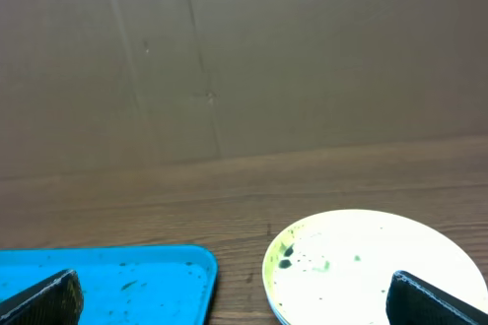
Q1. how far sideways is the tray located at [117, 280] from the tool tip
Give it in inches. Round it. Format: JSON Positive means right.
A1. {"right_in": -5}

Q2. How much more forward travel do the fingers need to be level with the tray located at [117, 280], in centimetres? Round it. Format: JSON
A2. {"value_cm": 22}

